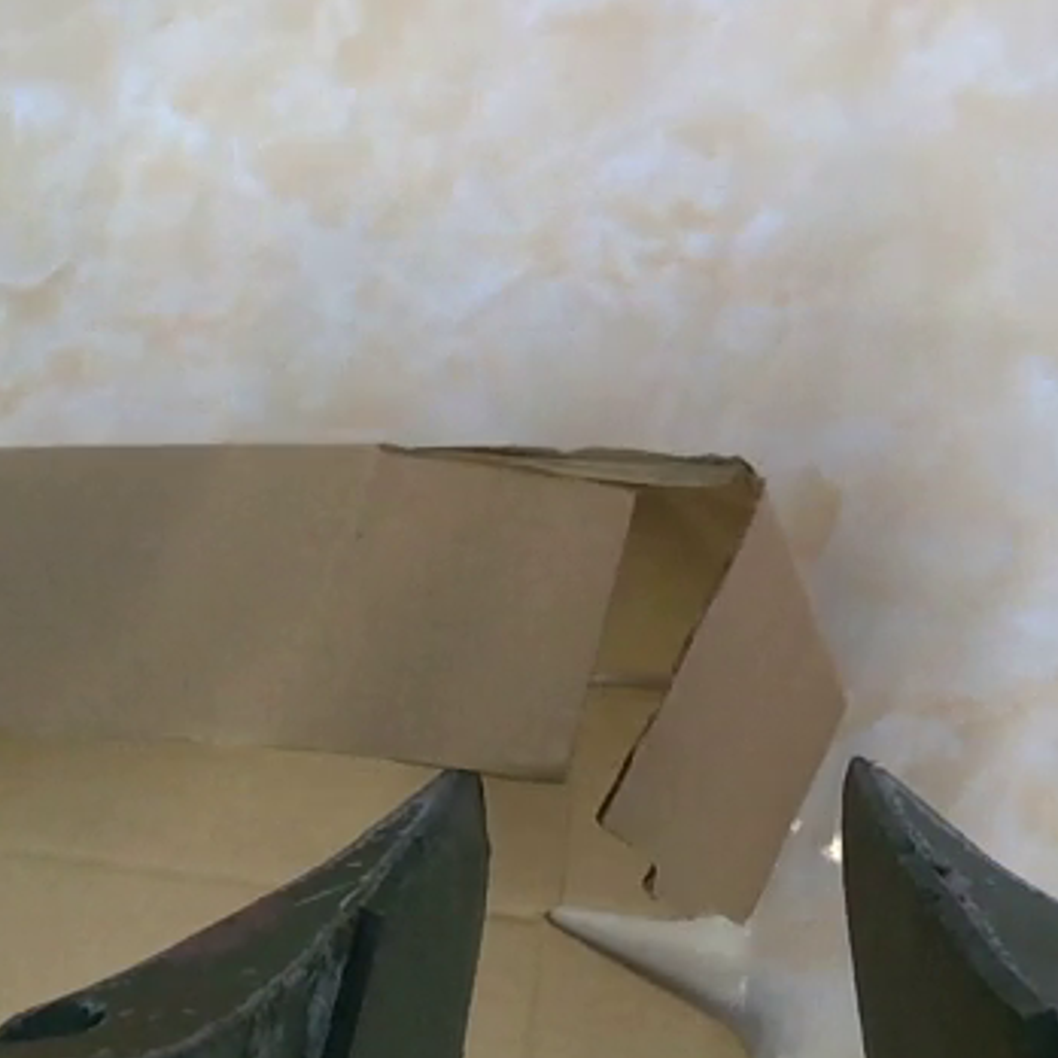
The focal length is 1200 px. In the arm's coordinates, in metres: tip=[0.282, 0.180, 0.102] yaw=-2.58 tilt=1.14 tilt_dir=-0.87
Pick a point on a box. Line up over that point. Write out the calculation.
Box: pixel (159, 670)
Where the gripper would land: (690, 804)
Gap right in the image ≈ -0.068 m
Gap up in the image ≈ 0.017 m
Image right, in the arm's axes = (cos(yaw), sin(yaw)) = (cos(-2.58), sin(-2.58)) = (-0.846, -0.533)
Image up, in the arm's axes = (-sin(yaw), cos(yaw)) = (0.533, -0.846)
Move = gap right × image right + gap up × image up = -0.068 × (-0.846, -0.533) + 0.017 × (0.533, -0.846) = (0.067, 0.022) m
New position = tip + move = (0.282, 0.180) + (0.067, 0.022) = (0.349, 0.202) m
Length of the move = √(0.067² + 0.022²) = 0.071 m
Lined up already (within 0.02 m)? 0.071 ≥ 0.02, so no
